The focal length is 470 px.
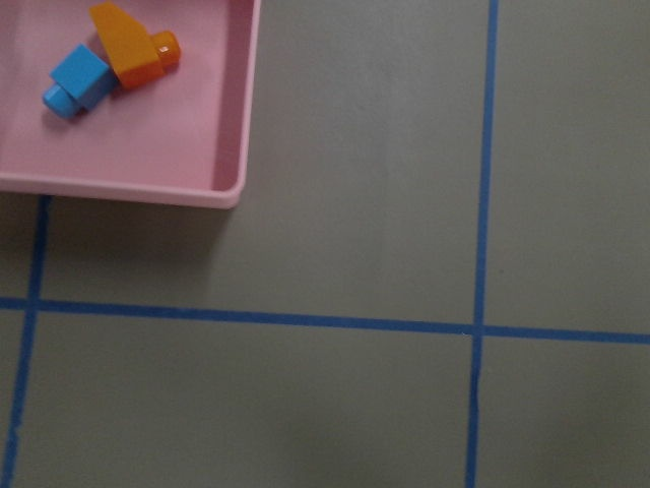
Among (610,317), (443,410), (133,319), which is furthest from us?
(610,317)

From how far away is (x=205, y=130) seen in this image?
16.65 inches

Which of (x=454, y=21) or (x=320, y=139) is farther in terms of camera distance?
(x=454, y=21)

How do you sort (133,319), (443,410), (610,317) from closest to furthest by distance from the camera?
(133,319) → (443,410) → (610,317)

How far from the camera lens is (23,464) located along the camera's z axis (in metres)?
0.379

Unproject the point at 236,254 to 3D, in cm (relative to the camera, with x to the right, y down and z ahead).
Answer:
(-8.0, 1.1, 41.7)

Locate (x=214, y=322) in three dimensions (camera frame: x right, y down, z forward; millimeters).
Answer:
(-97, 70, 410)

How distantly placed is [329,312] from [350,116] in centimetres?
18.4

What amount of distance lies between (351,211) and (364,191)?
0.023 meters

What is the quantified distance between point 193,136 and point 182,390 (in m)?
0.222

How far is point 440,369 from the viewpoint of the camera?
0.431 metres

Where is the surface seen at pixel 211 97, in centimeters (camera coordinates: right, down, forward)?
(-10.4, -13.2, 42.7)

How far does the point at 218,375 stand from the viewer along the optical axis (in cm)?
40.6

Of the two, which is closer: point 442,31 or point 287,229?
point 287,229

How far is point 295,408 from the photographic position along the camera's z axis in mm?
411

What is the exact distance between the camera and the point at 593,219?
46.6 cm

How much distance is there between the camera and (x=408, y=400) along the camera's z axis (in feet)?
1.393

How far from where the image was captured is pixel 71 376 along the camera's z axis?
1.281 ft

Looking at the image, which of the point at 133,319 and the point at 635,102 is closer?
the point at 133,319

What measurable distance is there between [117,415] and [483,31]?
49.4 centimetres

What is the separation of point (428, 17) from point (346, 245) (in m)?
0.241

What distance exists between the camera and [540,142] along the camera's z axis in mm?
466

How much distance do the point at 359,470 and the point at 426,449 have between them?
0.207 feet
